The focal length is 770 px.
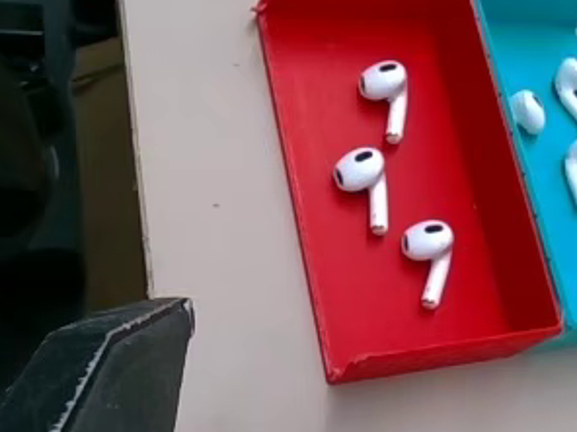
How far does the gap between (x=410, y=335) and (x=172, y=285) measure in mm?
79

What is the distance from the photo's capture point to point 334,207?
269 mm

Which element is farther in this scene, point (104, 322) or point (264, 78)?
point (264, 78)

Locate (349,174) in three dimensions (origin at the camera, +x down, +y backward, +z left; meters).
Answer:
(-0.014, -0.265, -0.021)

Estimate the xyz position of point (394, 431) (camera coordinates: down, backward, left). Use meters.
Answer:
(0.069, -0.242, -0.034)

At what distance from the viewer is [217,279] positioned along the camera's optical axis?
25.0cm

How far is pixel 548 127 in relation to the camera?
12.17 inches

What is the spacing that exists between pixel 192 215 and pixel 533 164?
135 millimetres

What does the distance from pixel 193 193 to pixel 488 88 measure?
4.40 inches

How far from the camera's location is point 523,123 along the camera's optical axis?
0.301 metres

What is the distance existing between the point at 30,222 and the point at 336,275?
509 millimetres

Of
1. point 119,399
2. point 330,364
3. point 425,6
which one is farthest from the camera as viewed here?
point 425,6

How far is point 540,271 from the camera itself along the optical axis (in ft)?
0.819

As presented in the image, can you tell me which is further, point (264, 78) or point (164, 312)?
point (264, 78)

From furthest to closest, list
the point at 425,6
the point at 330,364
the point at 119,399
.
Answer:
the point at 425,6
the point at 330,364
the point at 119,399

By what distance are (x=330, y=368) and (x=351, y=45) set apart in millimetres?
127

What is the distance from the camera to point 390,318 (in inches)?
10.10

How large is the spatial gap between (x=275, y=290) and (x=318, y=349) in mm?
24

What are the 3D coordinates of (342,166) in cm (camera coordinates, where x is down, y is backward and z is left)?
(-1.7, -26.7, -1.9)

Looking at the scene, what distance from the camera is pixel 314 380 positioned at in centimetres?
24.3

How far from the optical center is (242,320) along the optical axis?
9.70 inches

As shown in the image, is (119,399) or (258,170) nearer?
(119,399)

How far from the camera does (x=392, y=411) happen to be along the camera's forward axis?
245 mm
